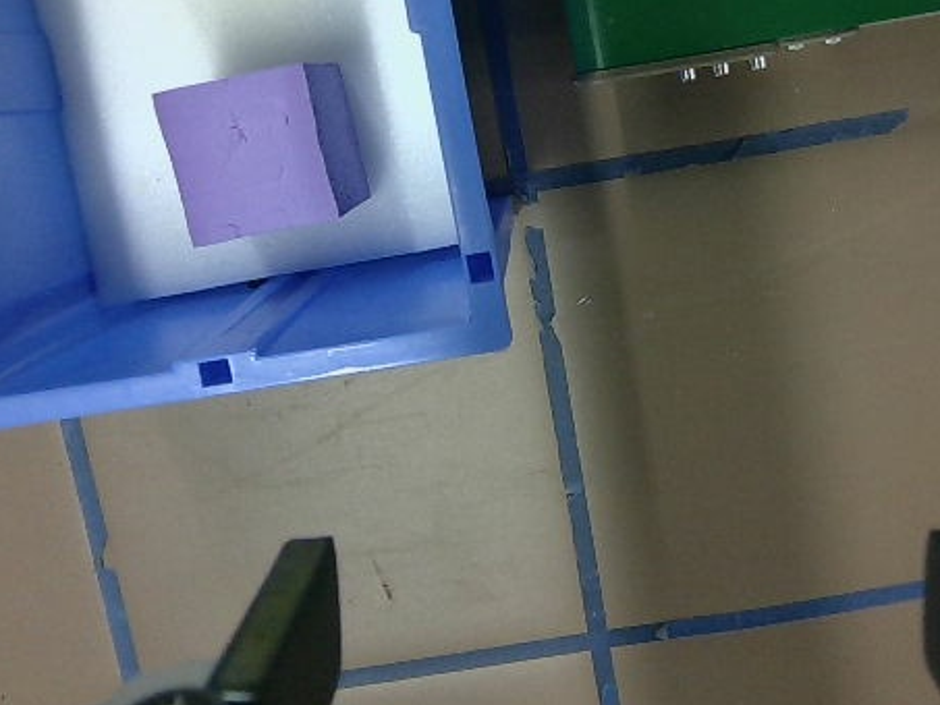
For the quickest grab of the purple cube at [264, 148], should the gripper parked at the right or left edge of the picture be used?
left
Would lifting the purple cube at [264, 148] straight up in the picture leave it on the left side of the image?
yes
